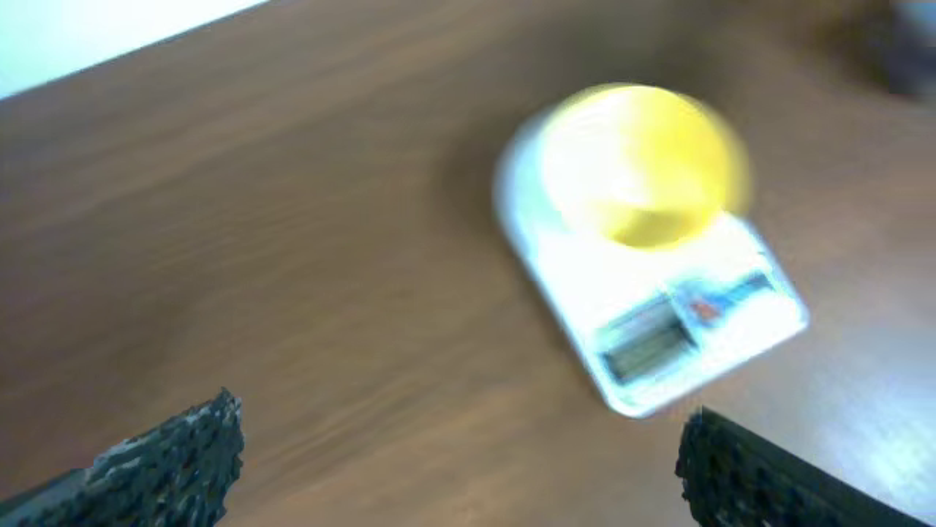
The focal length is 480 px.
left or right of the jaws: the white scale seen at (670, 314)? right
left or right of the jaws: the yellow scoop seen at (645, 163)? right
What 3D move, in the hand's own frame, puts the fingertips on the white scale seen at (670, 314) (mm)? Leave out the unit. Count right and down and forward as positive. (142, 105, 213)
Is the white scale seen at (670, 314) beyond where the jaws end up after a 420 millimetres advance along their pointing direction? Nope
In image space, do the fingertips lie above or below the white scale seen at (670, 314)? Below
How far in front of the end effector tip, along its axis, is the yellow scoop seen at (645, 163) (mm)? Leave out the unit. 273
